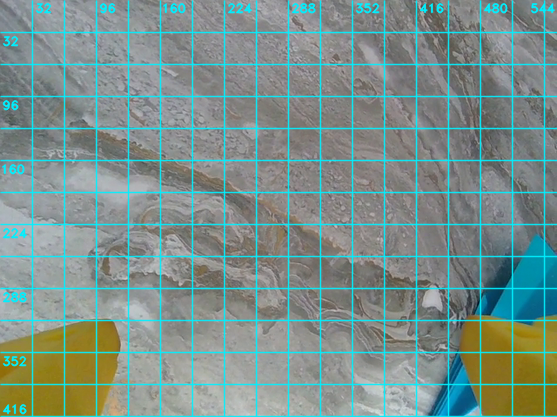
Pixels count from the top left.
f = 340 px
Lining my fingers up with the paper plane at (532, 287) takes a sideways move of 8 inches to the right.
